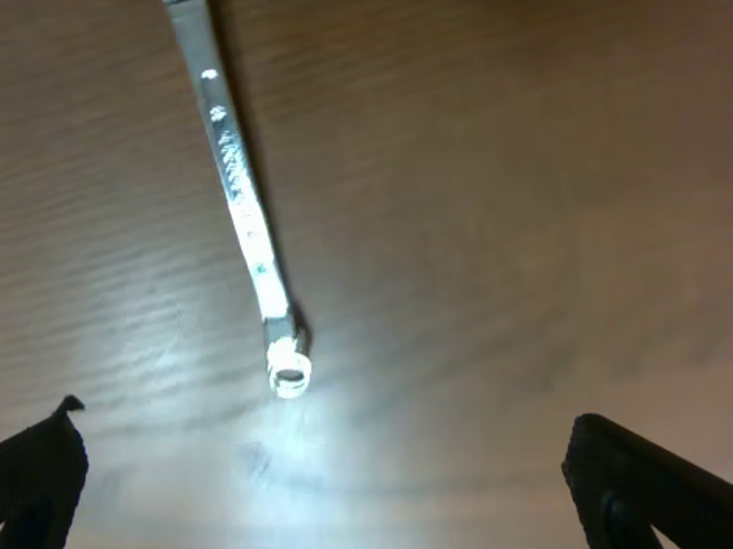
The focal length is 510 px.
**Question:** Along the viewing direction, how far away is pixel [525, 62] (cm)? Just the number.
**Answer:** 17

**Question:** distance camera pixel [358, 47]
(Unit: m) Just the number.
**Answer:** 0.16

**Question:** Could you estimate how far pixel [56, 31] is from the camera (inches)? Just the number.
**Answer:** 6

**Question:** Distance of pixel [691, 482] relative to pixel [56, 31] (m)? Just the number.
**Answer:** 0.19

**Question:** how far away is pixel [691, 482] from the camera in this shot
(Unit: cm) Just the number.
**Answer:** 7

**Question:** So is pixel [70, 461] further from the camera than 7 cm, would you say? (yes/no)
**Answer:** Yes.

